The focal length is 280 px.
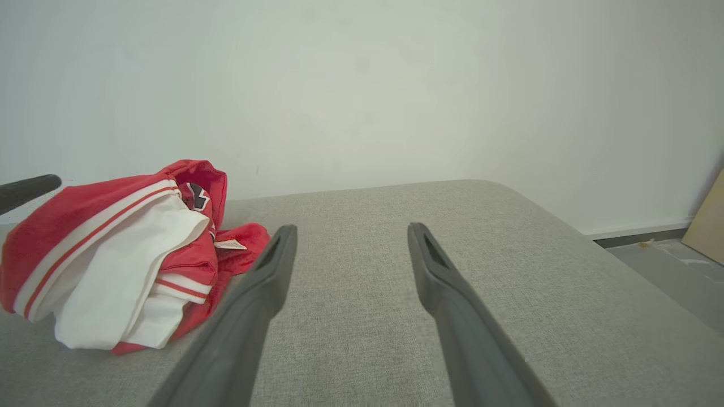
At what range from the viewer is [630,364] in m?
0.197

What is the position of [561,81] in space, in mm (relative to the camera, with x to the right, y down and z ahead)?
(437, -317, 590)

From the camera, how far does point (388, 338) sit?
21.8 centimetres

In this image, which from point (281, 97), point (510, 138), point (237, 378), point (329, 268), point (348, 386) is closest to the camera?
point (237, 378)

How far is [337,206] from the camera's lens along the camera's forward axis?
0.410 meters

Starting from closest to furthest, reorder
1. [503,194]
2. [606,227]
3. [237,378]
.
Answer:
[237,378], [503,194], [606,227]

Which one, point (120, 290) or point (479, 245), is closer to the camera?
point (120, 290)

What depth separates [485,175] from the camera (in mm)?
672

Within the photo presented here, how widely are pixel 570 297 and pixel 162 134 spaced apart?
724mm

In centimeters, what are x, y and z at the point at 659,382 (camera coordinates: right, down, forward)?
(21.4, 11.4, 18.5)

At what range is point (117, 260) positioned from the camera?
0.728 ft

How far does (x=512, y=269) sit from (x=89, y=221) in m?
0.389

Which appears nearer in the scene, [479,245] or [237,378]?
[237,378]

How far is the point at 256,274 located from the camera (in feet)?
0.276

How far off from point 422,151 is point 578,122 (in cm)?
37.8

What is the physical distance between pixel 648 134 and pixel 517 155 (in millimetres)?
357

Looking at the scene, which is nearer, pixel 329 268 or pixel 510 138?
pixel 329 268

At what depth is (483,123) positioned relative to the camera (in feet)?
2.021

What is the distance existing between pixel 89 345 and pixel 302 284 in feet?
0.538

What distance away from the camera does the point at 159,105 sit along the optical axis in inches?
21.07

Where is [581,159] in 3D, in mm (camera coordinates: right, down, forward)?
(548, -164, 677)

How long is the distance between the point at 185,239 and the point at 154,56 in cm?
48.2

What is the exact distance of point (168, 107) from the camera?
53.9 centimetres
